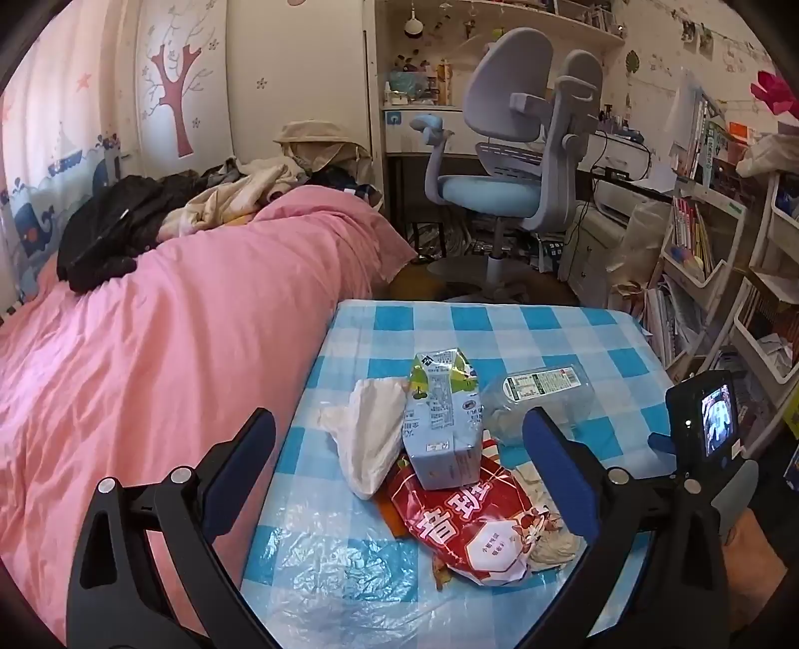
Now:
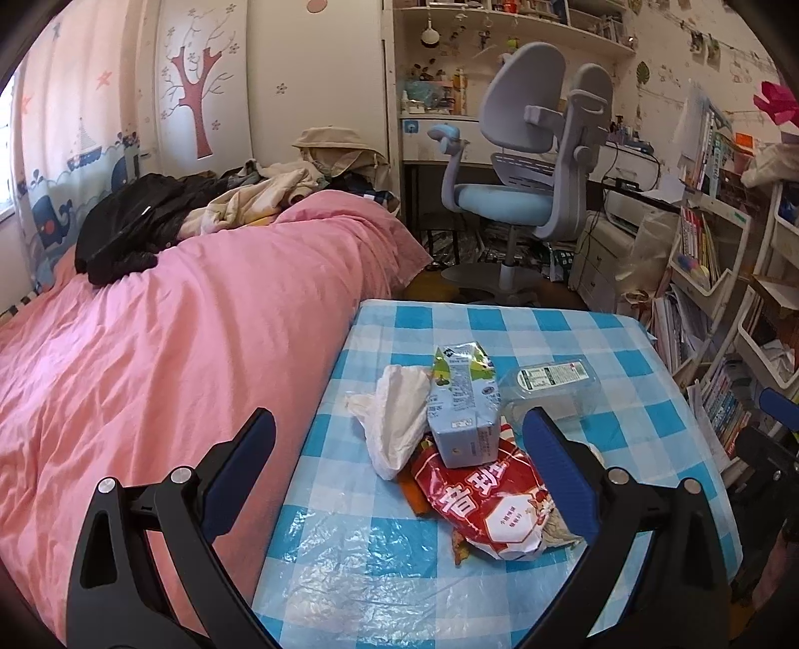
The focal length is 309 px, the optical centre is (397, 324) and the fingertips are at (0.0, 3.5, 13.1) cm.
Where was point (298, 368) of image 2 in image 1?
[269, 379]
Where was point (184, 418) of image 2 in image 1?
[156, 436]
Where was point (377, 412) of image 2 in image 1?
[349, 431]
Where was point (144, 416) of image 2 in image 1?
[118, 433]
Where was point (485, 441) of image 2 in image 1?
[464, 463]
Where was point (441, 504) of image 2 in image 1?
[419, 529]
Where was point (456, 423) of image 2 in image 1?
[431, 446]
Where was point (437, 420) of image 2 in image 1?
[412, 440]
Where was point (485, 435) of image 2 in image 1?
[464, 458]
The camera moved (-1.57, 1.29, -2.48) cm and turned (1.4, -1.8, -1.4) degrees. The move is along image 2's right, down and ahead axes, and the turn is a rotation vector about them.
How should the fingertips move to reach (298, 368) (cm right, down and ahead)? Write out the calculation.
Same point in image 1: (269, 379)
Lens distortion: too large to triangulate
Depth by eye ≈ 33.6 cm
Right of the camera ≈ -11.3 cm
Down from the camera ≈ 5.0 cm
Offset = (right, down, depth) − fingertips = (-11.3, 5.0, 33.6) − (0.0, 3.5, 13.1) = (-11.3, 1.5, 20.5) cm
Would the fingertips close on that exact spot? no
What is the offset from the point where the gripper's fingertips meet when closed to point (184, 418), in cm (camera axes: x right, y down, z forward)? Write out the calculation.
Same point in image 1: (156, 436)
Lens distortion: too large to triangulate
Depth by eye ≈ 24.3 cm
Right of the camera ≈ -21.2 cm
Down from the camera ≈ 9.3 cm
Offset = (right, down, depth) − fingertips = (-21.2, 9.3, 24.3) − (0.0, 3.5, 13.1) = (-21.2, 5.8, 11.2) cm
Would the fingertips close on that exact spot? no
